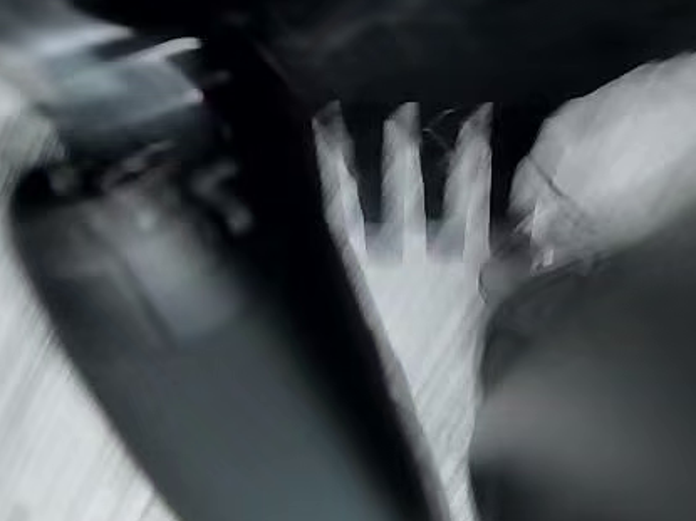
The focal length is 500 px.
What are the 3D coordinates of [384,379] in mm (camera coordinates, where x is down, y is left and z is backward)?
(17, -5, -72)

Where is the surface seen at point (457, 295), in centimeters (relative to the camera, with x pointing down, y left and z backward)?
(3.7, -11.5, -52.0)

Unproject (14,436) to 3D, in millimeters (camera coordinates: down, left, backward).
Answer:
(218, 409, -662)

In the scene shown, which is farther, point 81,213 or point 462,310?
point 462,310

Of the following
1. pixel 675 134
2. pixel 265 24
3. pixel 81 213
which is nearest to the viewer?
pixel 81 213

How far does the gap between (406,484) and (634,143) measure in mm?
530

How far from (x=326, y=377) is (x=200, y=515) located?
25mm

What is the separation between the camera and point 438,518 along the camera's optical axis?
0.076m

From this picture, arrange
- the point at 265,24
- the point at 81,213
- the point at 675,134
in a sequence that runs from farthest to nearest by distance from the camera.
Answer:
1. the point at 675,134
2. the point at 265,24
3. the point at 81,213

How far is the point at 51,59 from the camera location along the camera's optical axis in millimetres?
62

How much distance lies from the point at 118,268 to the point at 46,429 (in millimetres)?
716

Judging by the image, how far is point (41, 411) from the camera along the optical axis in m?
0.646

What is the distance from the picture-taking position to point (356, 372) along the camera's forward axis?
0.065 m

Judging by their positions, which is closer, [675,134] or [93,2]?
[93,2]

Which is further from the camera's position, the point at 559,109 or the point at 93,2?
the point at 559,109

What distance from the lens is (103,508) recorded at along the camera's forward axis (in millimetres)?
645

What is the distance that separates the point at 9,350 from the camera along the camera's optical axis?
0.644 metres

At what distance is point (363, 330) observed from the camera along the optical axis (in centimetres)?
6.8

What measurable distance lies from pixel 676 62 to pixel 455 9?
44 millimetres

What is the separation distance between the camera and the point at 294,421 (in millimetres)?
61

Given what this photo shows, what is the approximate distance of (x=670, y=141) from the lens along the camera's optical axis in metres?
0.483

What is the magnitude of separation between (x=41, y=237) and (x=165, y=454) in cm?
2.9

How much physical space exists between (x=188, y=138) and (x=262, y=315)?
2.0cm
